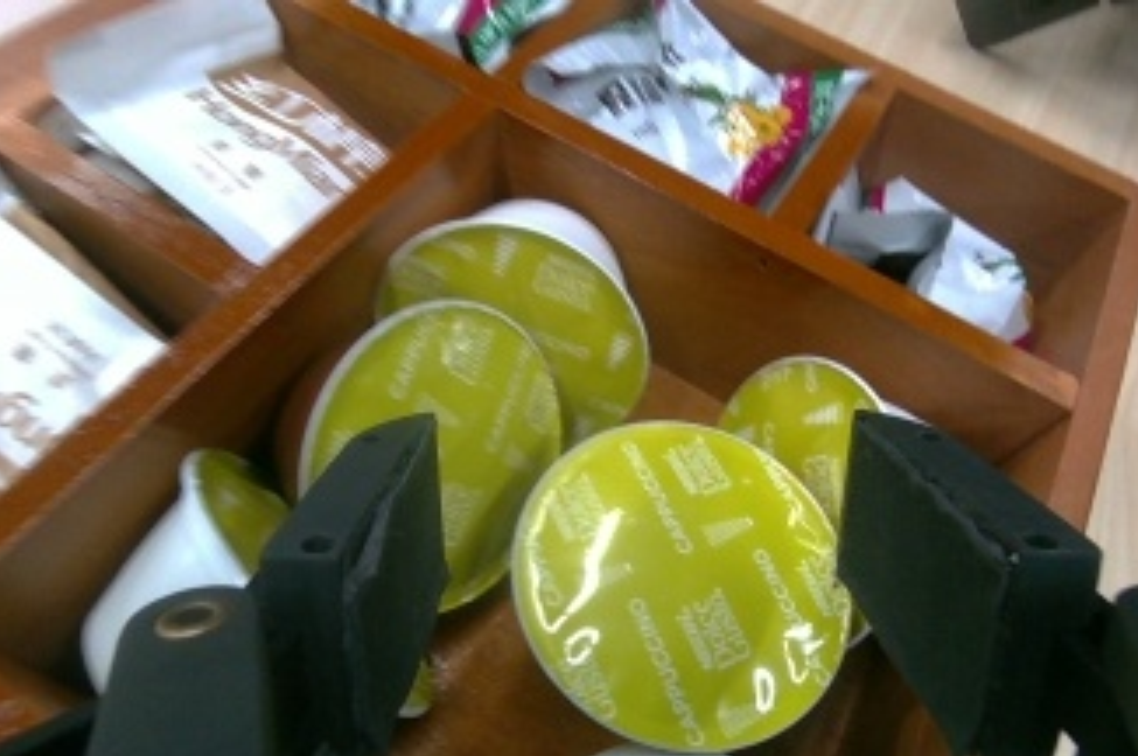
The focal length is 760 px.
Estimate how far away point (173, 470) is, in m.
0.114
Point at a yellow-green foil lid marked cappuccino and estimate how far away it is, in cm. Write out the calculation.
Position in the image: (681, 600)
Endpoints: (558, 463), (808, 713)
Size in pixels = √((808 - 558)² + (713 - 463)²) = 354 px
True size ≈ 5.3 cm
Depth = focal length · true size / size in pixels = 760 · 5.3 / 354 = 11.4 cm
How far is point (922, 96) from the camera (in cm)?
16.5
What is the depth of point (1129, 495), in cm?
18.2
